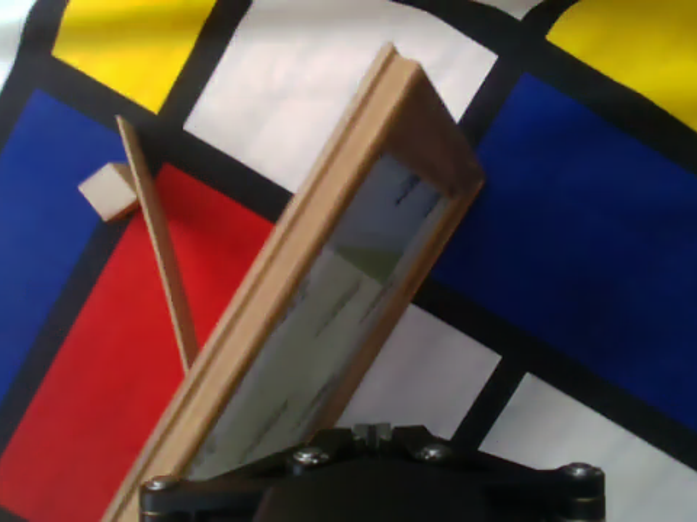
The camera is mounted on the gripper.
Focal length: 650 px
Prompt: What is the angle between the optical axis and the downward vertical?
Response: 8°

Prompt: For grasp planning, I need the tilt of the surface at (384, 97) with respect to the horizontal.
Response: 5°

